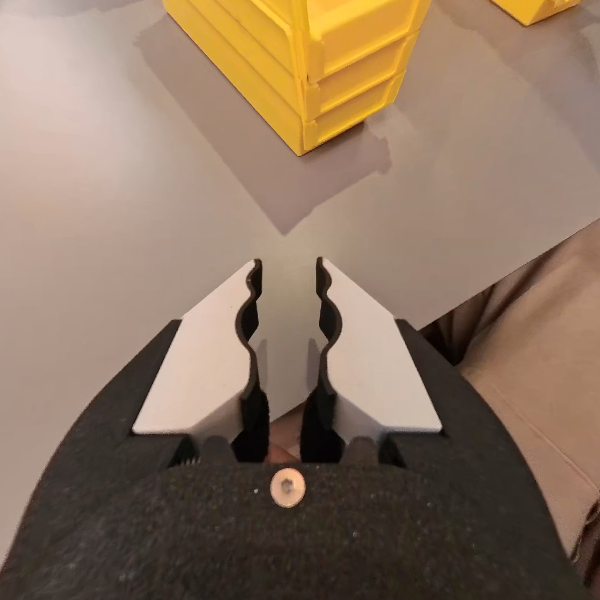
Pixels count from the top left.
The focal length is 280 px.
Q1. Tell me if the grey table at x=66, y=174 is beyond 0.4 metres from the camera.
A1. no

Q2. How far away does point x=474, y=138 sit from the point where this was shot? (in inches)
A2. approximately 10 inches

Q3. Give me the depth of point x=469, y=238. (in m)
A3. approximately 0.23 metres

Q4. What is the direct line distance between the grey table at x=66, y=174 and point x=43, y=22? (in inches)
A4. approximately 9 inches

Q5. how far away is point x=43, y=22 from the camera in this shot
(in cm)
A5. approximately 30 centimetres

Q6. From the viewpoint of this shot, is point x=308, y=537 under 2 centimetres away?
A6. no

